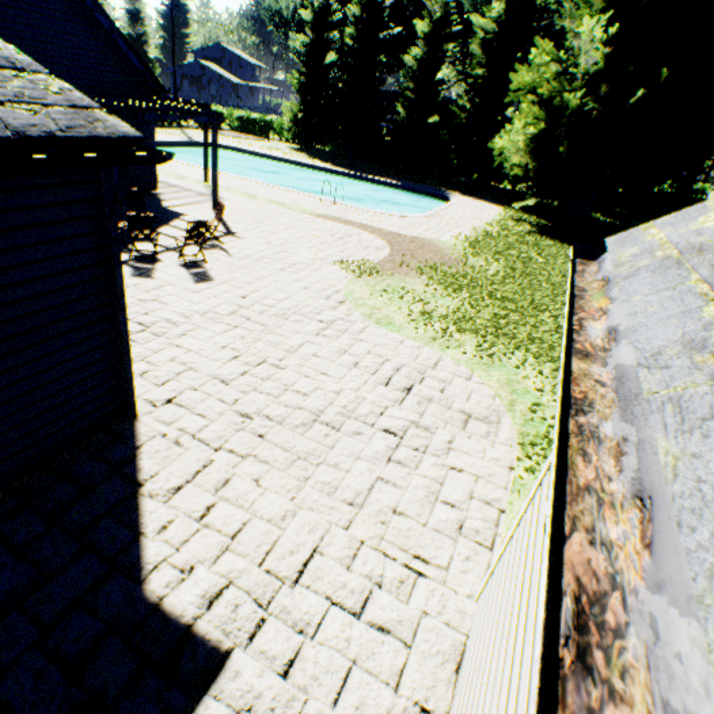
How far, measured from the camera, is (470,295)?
12.1m

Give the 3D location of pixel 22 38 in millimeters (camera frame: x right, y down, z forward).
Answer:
(-9041, -8592, 11093)

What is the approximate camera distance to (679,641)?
32.5 inches

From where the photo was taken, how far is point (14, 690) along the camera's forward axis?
308 centimetres

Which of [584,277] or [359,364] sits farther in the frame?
[359,364]

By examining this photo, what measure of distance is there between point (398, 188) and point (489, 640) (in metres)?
28.7

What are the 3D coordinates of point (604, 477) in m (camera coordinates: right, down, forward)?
(0.70, 0.34, 1.29)

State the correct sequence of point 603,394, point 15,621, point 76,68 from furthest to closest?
point 76,68
point 15,621
point 603,394

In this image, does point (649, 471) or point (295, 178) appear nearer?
point (649, 471)

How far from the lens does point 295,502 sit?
16.5 ft

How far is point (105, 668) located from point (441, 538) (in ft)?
11.2

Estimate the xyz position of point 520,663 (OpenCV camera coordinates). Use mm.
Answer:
(851, 1607, 2357)

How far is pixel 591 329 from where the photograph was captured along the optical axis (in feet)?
7.55

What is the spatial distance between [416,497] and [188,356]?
172 inches

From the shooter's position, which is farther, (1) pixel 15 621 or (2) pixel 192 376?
(2) pixel 192 376

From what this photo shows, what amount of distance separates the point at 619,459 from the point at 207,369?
649cm

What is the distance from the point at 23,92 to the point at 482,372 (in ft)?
25.2

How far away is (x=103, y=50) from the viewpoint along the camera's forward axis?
1313cm

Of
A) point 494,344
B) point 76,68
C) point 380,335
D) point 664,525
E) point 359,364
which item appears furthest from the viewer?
point 76,68

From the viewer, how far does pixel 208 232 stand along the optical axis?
478 inches

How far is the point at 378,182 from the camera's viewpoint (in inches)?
1144

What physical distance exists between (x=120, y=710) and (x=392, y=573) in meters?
2.55

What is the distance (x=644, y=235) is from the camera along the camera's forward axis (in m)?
2.96
